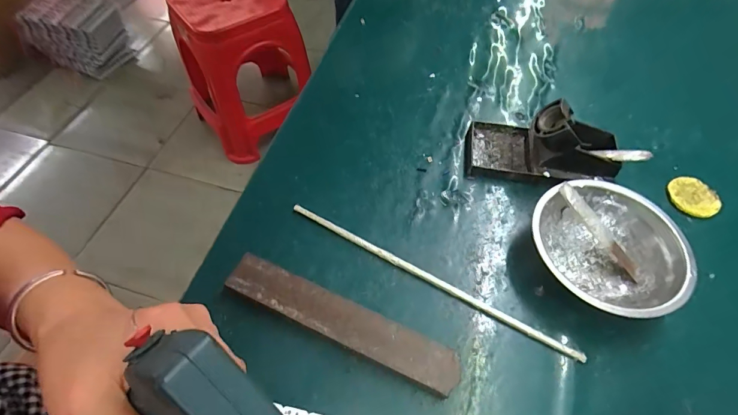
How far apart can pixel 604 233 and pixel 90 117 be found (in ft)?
5.469

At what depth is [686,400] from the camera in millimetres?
287

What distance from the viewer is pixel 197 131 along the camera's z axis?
1.289 m

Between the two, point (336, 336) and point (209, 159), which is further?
point (209, 159)

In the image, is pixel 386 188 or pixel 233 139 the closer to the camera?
pixel 386 188

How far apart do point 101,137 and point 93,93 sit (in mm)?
177

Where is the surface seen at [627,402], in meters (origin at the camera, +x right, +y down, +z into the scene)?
(0.197, 0.149, 0.289)

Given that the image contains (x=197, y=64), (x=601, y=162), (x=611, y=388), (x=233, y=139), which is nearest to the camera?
(x=611, y=388)

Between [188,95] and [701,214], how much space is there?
1.340 metres

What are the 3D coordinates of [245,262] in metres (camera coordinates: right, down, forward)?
(-0.107, 0.047, 0.327)

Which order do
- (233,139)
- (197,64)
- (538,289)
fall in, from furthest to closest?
1. (233,139)
2. (197,64)
3. (538,289)

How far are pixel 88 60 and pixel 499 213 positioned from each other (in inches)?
61.83

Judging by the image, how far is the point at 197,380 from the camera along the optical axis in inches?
6.09

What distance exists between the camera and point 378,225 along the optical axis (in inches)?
14.60

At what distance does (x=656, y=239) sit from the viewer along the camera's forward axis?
33.8 centimetres

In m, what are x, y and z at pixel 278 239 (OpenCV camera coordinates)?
(-0.086, 0.031, 0.360)

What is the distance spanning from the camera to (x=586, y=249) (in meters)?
0.359

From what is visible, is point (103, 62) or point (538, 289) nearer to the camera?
point (538, 289)

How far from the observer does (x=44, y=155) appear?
122.6 centimetres

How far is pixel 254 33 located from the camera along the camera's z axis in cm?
96.8

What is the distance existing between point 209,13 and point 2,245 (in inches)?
33.26

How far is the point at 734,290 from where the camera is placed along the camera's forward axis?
0.340 metres

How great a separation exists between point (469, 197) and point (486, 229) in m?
0.039
